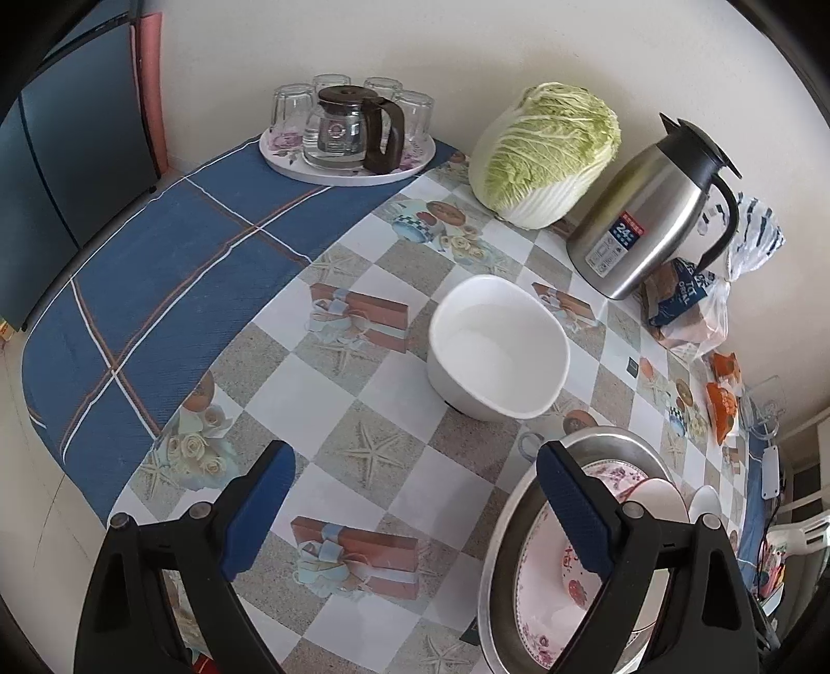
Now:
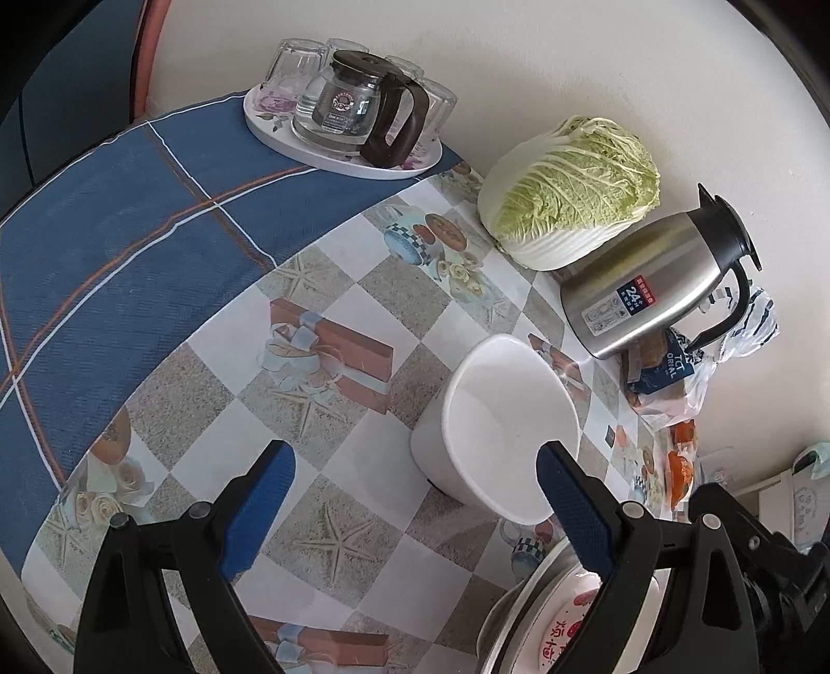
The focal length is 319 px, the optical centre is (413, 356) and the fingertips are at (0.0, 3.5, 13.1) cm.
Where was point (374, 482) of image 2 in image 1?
[399, 404]
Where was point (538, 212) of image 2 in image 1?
[513, 178]
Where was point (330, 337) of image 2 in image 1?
[357, 304]
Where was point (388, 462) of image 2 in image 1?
[410, 388]
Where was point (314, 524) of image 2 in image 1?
[352, 437]
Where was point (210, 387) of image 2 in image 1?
[272, 348]
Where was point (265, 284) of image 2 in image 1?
[305, 275]
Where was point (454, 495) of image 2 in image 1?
[470, 414]
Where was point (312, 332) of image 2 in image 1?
[343, 302]
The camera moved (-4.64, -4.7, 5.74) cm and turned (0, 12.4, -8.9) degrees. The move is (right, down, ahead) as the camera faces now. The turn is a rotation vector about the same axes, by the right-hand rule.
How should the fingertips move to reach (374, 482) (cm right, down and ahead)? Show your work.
Same point in image 1: (399, 404)
Lens distortion: too large to triangulate
Depth by eye ≈ 18.6 cm
Right of the camera ≈ -2.5 cm
Down from the camera ≈ 7.9 cm
Offset = (right, down, depth) - fingertips = (-2.5, 7.9, 18.6) - (0.0, 3.5, 13.1) = (-2.5, 4.4, 5.5) cm
Between the fingers? no
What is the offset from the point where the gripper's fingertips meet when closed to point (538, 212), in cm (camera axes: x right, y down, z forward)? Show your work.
Same point in image 1: (513, 178)
Lens distortion: too large to triangulate
Depth by eye ≈ 27.0 cm
Right of the camera ≈ 12.1 cm
Down from the camera ≈ -13.9 cm
Offset = (right, down, depth) - fingertips = (12.1, -13.9, 27.0) - (0.0, 3.5, 13.1) = (12.1, -17.4, 13.9) cm
Between the fingers? no
